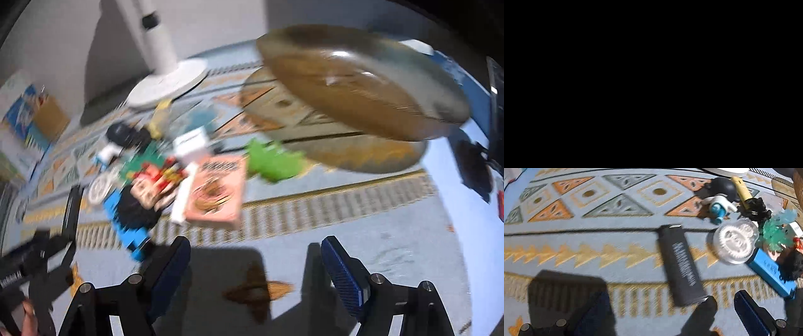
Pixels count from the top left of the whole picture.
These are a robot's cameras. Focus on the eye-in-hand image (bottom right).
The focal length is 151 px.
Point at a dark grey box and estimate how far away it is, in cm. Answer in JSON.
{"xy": [680, 264], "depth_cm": 13.4}
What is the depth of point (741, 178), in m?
0.253
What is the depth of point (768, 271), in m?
0.139
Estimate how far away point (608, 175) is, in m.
0.201
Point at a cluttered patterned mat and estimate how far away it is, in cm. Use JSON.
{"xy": [574, 241], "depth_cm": 13.9}
